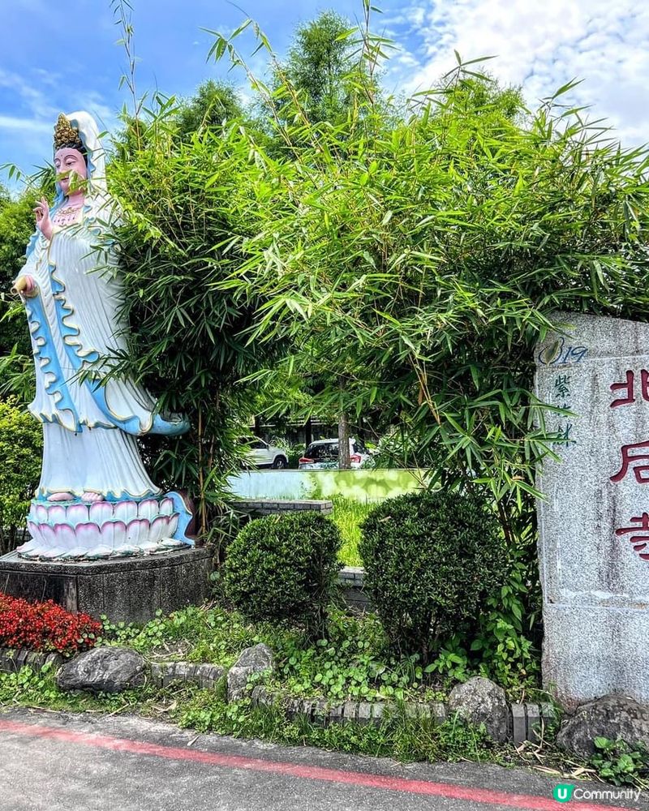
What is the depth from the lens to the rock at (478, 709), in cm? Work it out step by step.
Opposite edges: (449, 695), (509, 735)
Actual size parallel to the image plane ≈ 33.4 cm
Size in pixels = √((509 - 449)² + (735 - 695)²) = 72 px
Focal length ≈ 630 px
Depth = focal length · actual size / size in pixels = 630 · 33.4 / 72 = 292.2 cm
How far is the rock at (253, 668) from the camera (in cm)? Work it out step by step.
Opposite edges: (226, 692), (272, 652)
Actual size parallel to the image plane ≈ 32.1 cm
Size in pixels = √((272 - 226)² + (692 - 652)²) = 61 px
Depth = focal length · actual size / size in pixels = 630 · 32.1 / 61 = 331.5 cm
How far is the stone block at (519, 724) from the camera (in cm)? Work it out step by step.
Opposite edges: (518, 704), (519, 744)
Actual size parallel to the image plane ≈ 18.4 cm
Size in pixels = √((519 - 518)² + (744 - 704)²) = 40 px
Depth = focal length · actual size / size in pixels = 630 · 18.4 / 40 = 289.8 cm
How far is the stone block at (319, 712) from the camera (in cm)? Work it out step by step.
Opposite edges: (320, 699), (321, 725)
Actual size parallel to the image plane ≈ 12.3 cm
Size in pixels = √((321 - 320)² + (725 - 699)²) = 26 px
Depth = focal length · actual size / size in pixels = 630 · 12.3 / 26 = 298.0 cm
